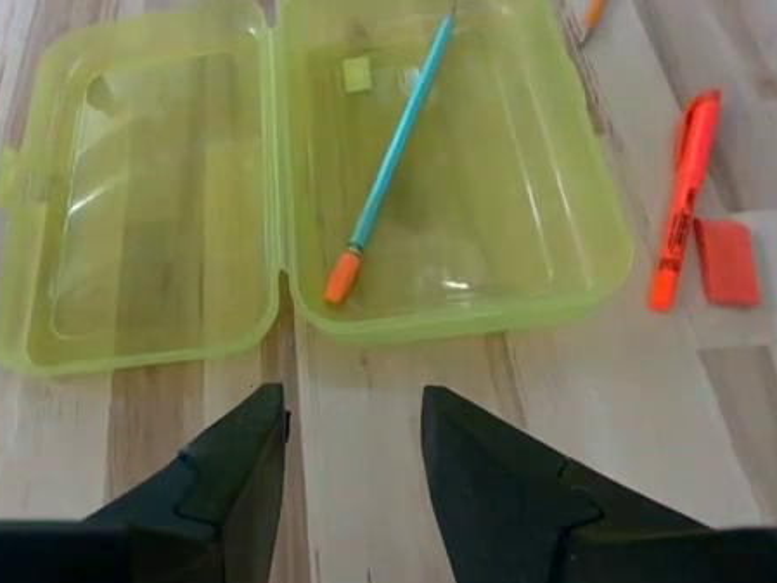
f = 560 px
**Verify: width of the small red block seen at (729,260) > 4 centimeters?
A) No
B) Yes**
A

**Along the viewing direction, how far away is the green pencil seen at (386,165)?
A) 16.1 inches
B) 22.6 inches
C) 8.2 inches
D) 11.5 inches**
D

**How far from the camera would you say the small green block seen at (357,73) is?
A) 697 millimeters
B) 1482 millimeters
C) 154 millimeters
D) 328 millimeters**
D

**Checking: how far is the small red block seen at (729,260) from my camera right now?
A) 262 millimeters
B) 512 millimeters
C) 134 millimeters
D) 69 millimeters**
A

